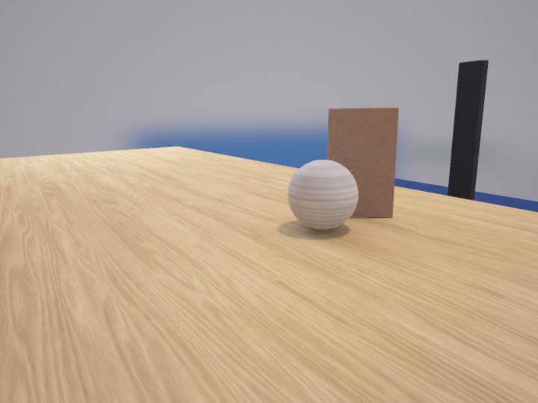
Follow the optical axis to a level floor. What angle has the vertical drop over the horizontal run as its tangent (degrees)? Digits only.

13

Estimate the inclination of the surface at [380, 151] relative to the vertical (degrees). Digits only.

0

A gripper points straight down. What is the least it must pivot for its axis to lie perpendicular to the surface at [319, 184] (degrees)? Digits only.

63

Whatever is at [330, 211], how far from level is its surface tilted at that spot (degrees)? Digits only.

75

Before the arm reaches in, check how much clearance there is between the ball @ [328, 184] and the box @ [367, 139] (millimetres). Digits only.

7

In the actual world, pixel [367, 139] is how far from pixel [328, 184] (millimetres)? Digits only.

87

